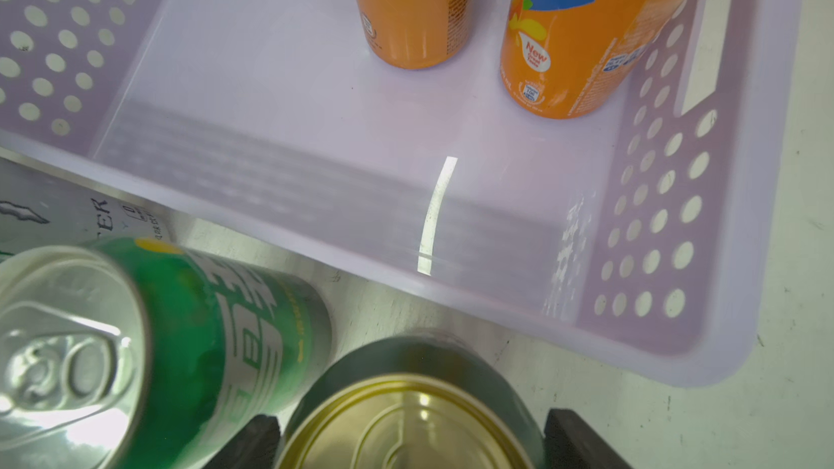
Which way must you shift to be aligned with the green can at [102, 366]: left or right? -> Left
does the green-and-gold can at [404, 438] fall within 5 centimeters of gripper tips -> Yes
